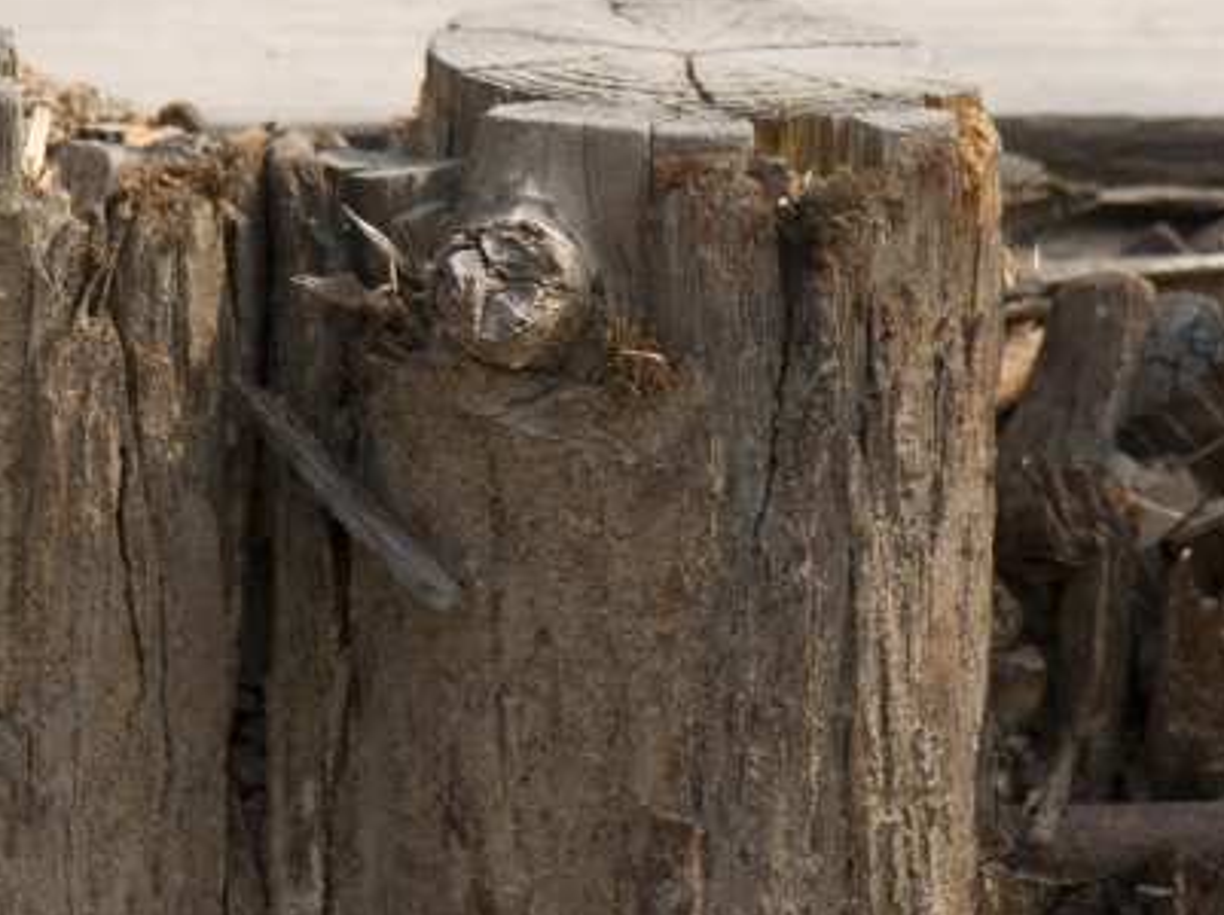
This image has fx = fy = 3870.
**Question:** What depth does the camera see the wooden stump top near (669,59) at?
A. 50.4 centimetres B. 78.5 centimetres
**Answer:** B.

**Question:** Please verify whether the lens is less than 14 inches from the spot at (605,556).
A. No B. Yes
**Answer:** A.

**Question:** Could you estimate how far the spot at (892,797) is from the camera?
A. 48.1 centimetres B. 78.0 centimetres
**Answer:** B.

